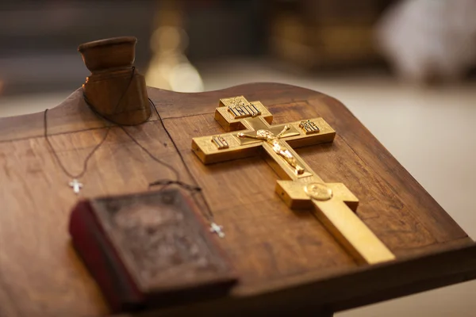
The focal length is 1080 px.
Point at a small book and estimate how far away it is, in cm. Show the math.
Location: (150, 250)
Edge pixels: (71, 221), (236, 281)
Span in pixels = sqrt((236 - 71)^2 + (281 - 221)^2) = 176 px
Actual span ≈ 17.2 cm
Depth = focal length * actual span / span in pixels = 1080 * 17.2 / 176 = 105.5 cm
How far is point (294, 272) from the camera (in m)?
1.121
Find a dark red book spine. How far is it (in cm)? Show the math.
Location: (103, 260)
Edge pixels: (74, 208), (131, 310)
Span in pixels = sqrt((131 - 74)^2 + (310 - 208)^2) = 117 px
Actual span ≈ 11.4 cm
Depth = focal length * actual span / span in pixels = 1080 * 11.4 / 117 = 105.2 cm
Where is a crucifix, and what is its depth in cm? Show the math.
Location: (292, 170)
Edge pixels: (219, 105), (393, 257)
Span in pixels = sqrt((393 - 219)^2 + (257 - 105)^2) = 231 px
Actual span ≈ 27.4 cm
Depth = focal length * actual span / span in pixels = 1080 * 27.4 / 231 = 128.1 cm
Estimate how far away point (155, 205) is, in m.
1.108
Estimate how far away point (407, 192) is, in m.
1.292
